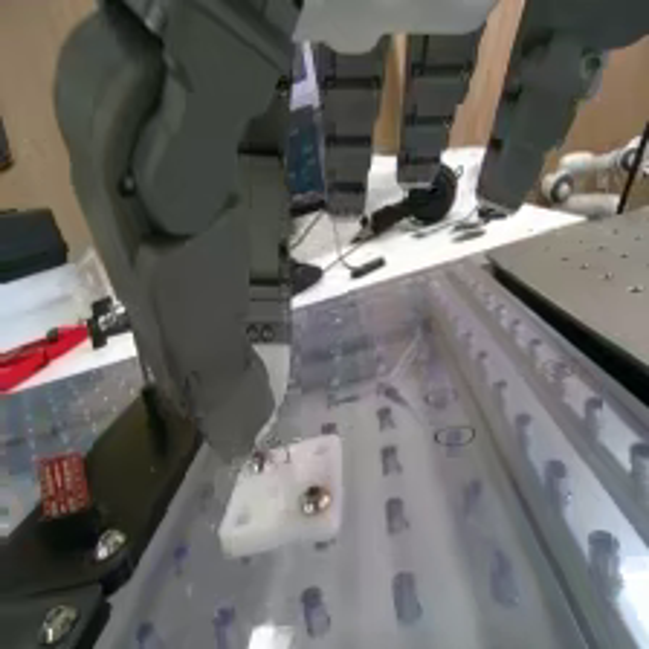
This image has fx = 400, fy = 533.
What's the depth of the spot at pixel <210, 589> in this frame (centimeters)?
Roughly 12.1 centimeters from the viewpoint.
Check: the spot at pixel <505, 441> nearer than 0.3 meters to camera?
yes
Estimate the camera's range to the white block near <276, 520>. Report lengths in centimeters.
12.7 centimeters.
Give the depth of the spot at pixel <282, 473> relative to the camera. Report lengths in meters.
Maybe 0.145 meters.
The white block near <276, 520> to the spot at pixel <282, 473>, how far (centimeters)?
1.9 centimeters
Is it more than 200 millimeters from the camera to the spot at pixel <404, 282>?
yes
